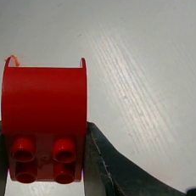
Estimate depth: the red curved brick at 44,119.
Roughly 4.8 in.

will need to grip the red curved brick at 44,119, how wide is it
Roughly 1.2 in.

